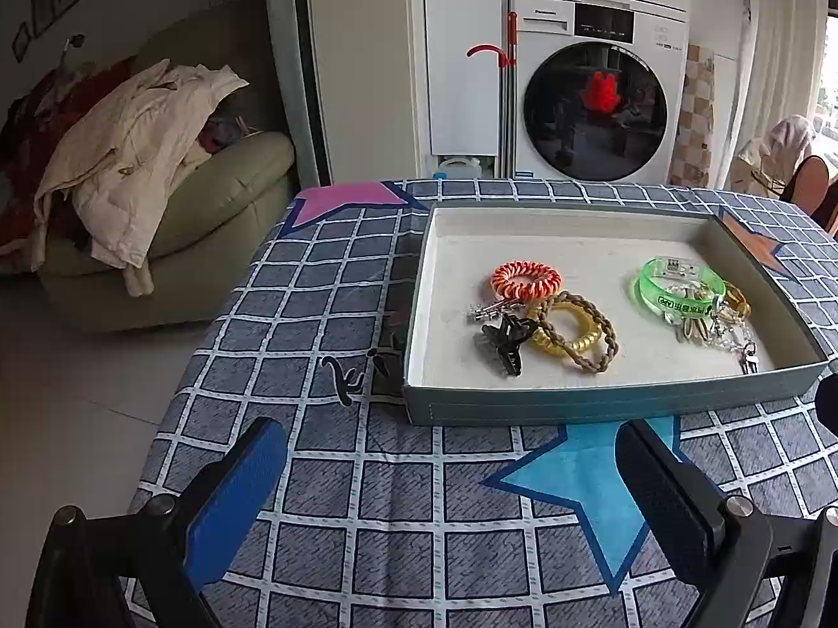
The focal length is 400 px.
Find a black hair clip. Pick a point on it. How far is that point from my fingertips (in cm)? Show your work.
Where the fingertips would meet: pixel (449, 410), depth ≈ 13.1 cm
Black hair clip: pixel (516, 329), depth ≈ 24.7 cm
Ahead = object depth − fingertip depth = 24.7 − 13.1 = 11.6 cm
Right of the fingertips ≈ 4.1 cm
Down from the fingertips ≈ -2.1 cm
Straight-line distance = √(ahead² + right² + down²) = √(11.6² + 4.1² + (-2.1)²) = 12.5 cm
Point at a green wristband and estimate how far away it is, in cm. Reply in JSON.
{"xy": [659, 268], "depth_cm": 30.1}
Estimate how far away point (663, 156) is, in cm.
118.1
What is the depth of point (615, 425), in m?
0.208
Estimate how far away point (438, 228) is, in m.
0.363
